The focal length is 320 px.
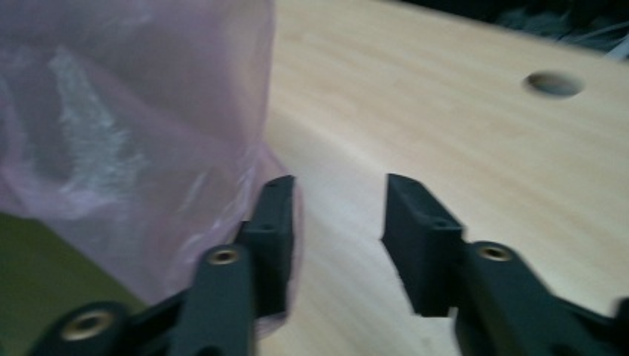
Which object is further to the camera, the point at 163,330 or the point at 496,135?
the point at 496,135

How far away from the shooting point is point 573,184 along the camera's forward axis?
24.0 cm

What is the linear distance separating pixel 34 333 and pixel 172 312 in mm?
224

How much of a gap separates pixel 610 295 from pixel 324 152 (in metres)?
0.216

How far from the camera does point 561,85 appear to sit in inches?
12.83

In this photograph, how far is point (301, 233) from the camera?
0.238 m

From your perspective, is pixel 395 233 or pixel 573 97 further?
pixel 573 97

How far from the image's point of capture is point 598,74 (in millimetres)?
331

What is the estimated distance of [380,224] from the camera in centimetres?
23.5

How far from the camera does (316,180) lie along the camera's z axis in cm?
27.3

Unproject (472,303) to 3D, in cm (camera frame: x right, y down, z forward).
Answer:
(3.1, 2.4, 6.2)

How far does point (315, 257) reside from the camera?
0.733 feet

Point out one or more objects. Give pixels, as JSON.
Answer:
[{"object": "bag", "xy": [135, 149]}]

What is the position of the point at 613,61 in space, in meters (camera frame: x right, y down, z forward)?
(0.321, -0.125, 0.344)

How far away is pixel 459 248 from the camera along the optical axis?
7.0 centimetres

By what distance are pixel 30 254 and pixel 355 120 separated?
29.9 centimetres

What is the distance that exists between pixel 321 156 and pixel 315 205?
0.056m

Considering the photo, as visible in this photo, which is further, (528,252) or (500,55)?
(500,55)
